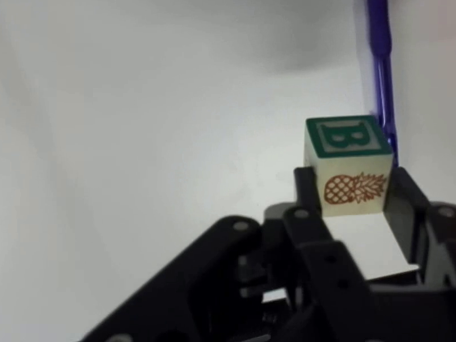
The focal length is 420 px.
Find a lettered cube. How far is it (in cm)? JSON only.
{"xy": [349, 152], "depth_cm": 15.6}
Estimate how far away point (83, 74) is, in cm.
23.3
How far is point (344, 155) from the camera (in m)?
0.154
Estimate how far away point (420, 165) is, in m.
0.271
